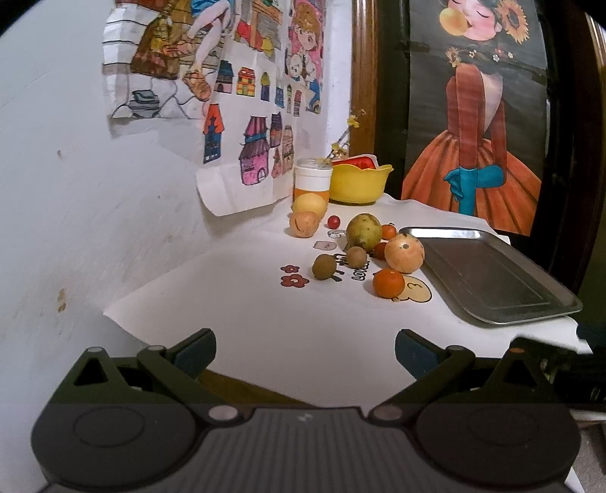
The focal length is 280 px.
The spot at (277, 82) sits 43.5 cm from the camera.
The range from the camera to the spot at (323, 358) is 20.0 cm.
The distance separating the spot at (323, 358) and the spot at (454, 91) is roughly 107.0 cm.
